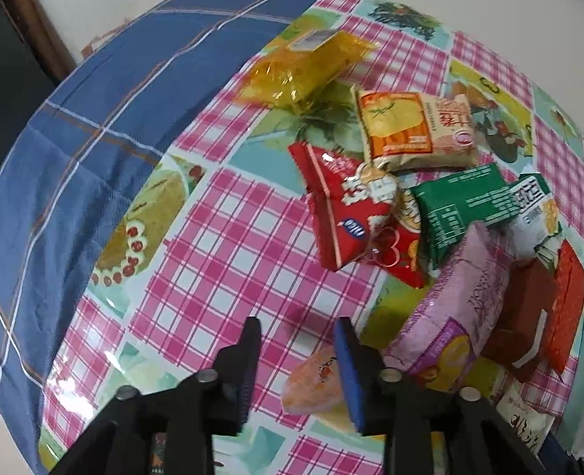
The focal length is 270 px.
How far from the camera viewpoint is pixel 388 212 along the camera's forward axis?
0.12 m

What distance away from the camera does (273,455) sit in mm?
117

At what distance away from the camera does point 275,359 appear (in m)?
0.14

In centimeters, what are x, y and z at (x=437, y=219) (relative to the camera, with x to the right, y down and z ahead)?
(8.4, -1.2, 14.0)

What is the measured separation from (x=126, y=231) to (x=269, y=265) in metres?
0.10

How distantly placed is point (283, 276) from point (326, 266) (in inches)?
2.12

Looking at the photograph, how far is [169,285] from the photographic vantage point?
0.492 feet

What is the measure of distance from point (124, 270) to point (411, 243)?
0.569 feet

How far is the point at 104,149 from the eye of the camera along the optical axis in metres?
0.18

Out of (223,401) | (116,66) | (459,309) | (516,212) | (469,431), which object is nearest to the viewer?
(469,431)

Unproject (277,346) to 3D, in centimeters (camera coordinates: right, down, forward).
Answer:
(-0.8, 5.9, 14.0)

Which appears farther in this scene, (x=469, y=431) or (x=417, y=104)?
(x=417, y=104)

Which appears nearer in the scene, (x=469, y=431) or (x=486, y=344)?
(x=469, y=431)

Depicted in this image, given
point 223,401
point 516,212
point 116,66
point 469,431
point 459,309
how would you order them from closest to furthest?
point 469,431 → point 223,401 → point 459,309 → point 516,212 → point 116,66

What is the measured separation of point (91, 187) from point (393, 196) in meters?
0.22

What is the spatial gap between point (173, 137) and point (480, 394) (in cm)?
23.2

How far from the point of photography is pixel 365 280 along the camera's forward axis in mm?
151

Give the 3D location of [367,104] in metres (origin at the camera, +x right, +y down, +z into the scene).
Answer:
(0.049, -0.089, 0.161)

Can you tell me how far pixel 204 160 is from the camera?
0.581 ft

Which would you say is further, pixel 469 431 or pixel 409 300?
pixel 409 300

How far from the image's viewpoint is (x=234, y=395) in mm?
66

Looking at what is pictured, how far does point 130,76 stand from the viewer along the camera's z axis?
0.22 m

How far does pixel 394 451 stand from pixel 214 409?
0.05m
